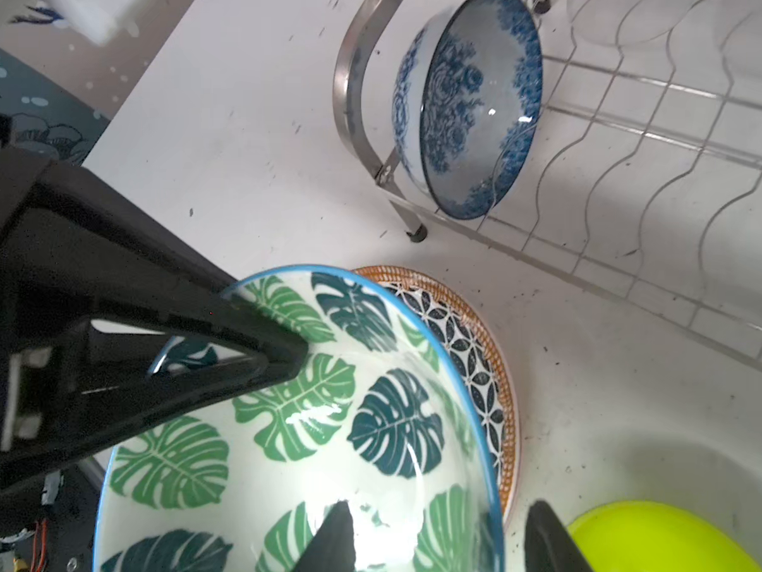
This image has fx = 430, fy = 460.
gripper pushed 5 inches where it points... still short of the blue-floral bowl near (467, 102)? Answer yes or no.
Yes.
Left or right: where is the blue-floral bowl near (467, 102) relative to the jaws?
Right.
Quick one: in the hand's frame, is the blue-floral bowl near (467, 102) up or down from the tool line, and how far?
2.2 inches up.
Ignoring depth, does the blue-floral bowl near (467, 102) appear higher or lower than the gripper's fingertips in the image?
Higher.
